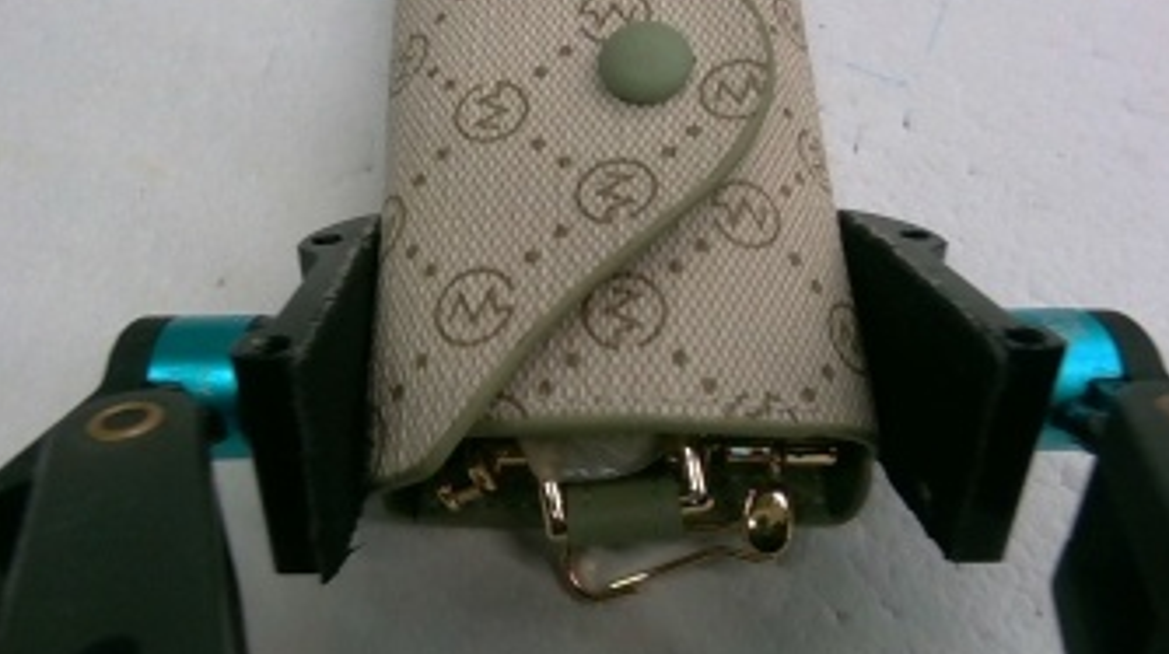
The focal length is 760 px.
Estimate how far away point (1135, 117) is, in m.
0.124
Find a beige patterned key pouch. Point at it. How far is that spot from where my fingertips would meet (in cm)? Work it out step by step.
Where the fingertips would meet: pixel (612, 355), depth ≈ 11.2 cm
Beige patterned key pouch: pixel (617, 302), depth ≈ 7.8 cm
Ahead = object depth - fingertip depth = 7.8 - 11.2 = -3.4 cm
Right of the fingertips ≈ -0.2 cm
Down from the fingertips ≈ -0.7 cm
Distance = sqrt(ahead^2 + right^2 + down^2) = sqrt((-3.4)^2 + (-0.2)^2 + (-0.7)^2) = 3.5 cm
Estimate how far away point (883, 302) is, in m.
0.078
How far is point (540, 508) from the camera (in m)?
0.084
